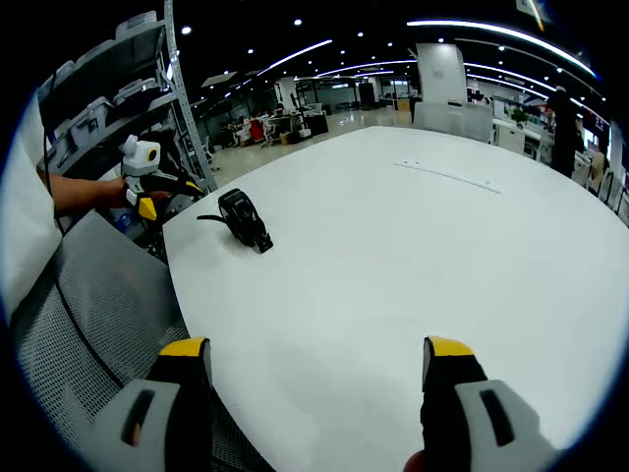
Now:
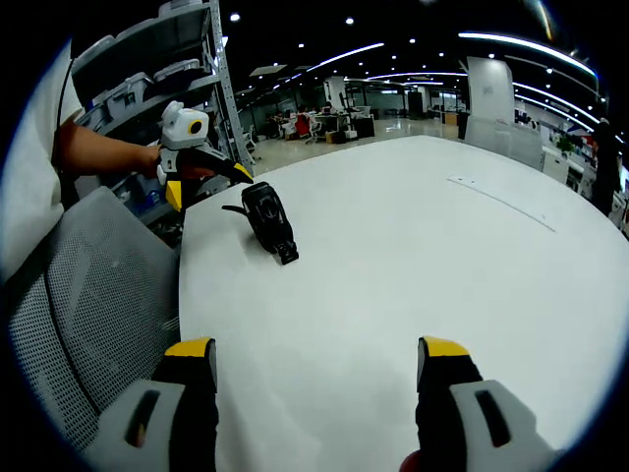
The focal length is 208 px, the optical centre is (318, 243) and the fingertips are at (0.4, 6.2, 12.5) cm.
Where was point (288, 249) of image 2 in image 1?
[264, 240]
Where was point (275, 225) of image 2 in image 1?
[250, 223]
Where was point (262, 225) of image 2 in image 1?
[240, 224]
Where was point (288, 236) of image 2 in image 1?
[261, 229]
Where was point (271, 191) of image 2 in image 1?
[243, 195]
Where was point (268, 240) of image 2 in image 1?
[246, 235]
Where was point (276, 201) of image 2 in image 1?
[248, 202]
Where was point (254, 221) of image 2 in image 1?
[232, 222]
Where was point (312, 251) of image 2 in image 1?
[286, 243]
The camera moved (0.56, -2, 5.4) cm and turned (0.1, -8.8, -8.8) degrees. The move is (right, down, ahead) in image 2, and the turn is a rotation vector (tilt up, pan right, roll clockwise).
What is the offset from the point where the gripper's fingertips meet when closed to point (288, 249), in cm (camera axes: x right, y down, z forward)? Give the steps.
Same point in image 1: (264, 240)
Lens distortion: small
Corrected for the turn = (264, 240) rotated by (-0.1, 8.8, 8.8) degrees = (298, 235)
Shift in y = 235 - 249 = -14 px
Pixels from centre = 235 - 243 = -8 px
Depth = (focal length * move down - pixels from centre * move ahead) / shift = (208 * (-2) - (-8) * 5.4) / (-14) = (-416 - (-43.2)) / (-14) = -372.8 / (-14) = 26.6 cm
Right of the camera = (x - centre x) * depth / focal length = (288 - 318) * 26.6 / 208 = -3.8 cm
Down from the camera = (y - centre y) * depth / focal length = (249 - 243) * 26.6 / 208 = 0.8 cm
From the fingertips = (right, down, depth) - fingertips = (-3.8, 0.8, 26.6) - (0.4, 6.2, 12.5) = (-4.2, -5.4, 14.1) cm
Between the fingers? no
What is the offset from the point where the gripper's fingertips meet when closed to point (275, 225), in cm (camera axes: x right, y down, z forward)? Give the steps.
Same point in image 1: (250, 223)
Lens distortion: too large to triangulate
Estimated depth: about 26.5 cm
Right of the camera = (x - centre x) * depth / focal length = (275 - 318) * 26.5 / 208 = -5.5 cm
Down from the camera = (y - centre y) * depth / focal length = (225 - 243) * 26.5 / 208 = -2.3 cm
From the fingertips = (right, down, depth) - fingertips = (-5.5, -2.3, 26.5) - (0.4, 6.2, 12.5) = (-5.9, -8.5, 14.0) cm
Between the fingers? no
